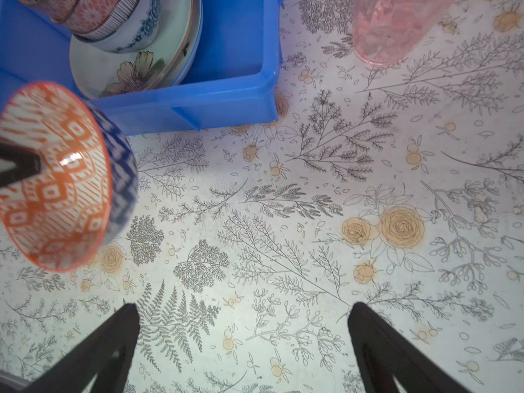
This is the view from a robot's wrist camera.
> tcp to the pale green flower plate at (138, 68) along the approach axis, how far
26.1 centimeters.
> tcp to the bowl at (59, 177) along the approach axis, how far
11.6 centimeters.
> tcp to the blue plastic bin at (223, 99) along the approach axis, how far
13.8 centimeters.
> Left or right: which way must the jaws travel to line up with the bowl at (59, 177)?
Left.
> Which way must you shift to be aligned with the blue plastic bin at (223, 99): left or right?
Left.
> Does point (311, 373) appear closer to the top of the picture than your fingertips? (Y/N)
N.
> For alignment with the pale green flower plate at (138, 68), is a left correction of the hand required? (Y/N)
Y.
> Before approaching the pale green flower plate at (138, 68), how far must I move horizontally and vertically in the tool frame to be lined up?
13.3 centimeters left / 9.2 centimeters up.
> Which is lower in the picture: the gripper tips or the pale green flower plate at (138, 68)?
The gripper tips.
